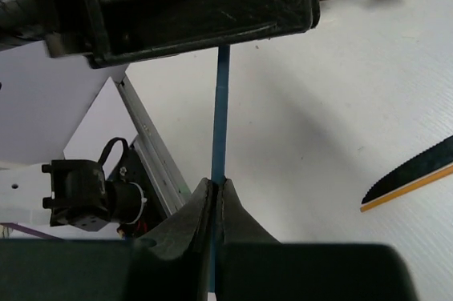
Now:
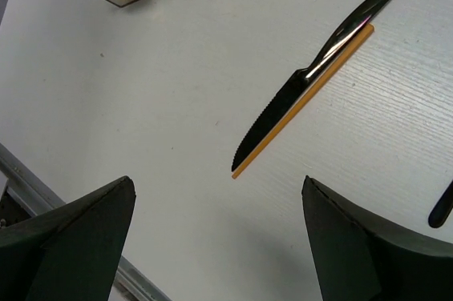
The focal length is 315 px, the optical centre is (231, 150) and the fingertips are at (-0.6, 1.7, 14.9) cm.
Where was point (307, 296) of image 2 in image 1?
out of view
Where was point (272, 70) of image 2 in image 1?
[447, 111]
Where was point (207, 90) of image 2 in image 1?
[359, 111]
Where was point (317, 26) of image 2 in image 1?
out of view
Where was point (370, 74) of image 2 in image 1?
out of view
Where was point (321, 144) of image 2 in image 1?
out of view
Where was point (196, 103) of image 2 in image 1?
[343, 121]
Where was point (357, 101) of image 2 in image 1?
out of view
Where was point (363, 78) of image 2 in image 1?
out of view
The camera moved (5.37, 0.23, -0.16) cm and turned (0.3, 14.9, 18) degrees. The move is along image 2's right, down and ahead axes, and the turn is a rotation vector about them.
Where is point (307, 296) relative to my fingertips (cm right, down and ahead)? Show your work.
Same point in image 1: out of view, so can't triangulate
Depth by eye ≈ 28.8 cm
Right of the camera ≈ 7.0 cm
Down from the camera ≈ 13.5 cm
Offset = (right, down, depth) - fingertips = (7.0, 13.5, 28.8) - (-0.6, 1.7, 14.9) = (7.6, 11.8, 13.9) cm
Is that point where the fingertips would close? no
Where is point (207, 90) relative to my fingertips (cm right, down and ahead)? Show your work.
Same point in image 1: (359, 111)
Lens distortion: small
Corrected for the turn = (359, 111) rotated by (-0.3, -14.9, -18) degrees = (256, 92)
Parallax in x = 256 - 207 = 49 px
Pixels from centre = 256 - 231 = 25 px
Depth = (focal length * move right - pixels from centre * move ahead) / parallax = (315 * 5.37 - 25 * (-0.16)) / 49 = (1691.55 - (-4)) / 49 = 1695.55 / 49 = 34.6 cm
Right of the camera = (x - centre x) * depth / focal length = (207 - 231) * 34.6 / 315 = -2.6 cm
Down from the camera = (y - centre y) * depth / focal length = (90 - 150) * 34.6 / 315 = -6.6 cm
Offset = (right, down, depth) - fingertips = (-2.6, -6.6, 34.6) - (-0.6, 1.7, 14.9) = (-2.0, -8.3, 19.7) cm
Is that point where the fingertips would close? no
